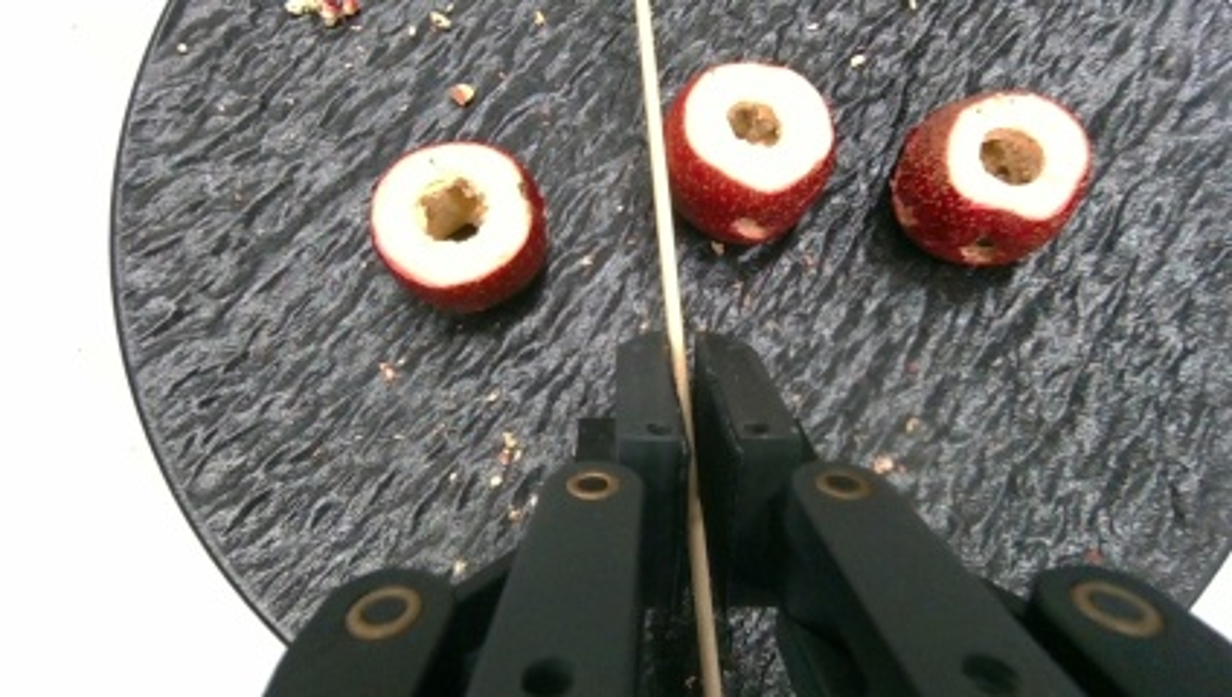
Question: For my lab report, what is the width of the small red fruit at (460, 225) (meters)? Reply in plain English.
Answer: The width across the small red fruit at (460, 225) works out to 0.028 m.

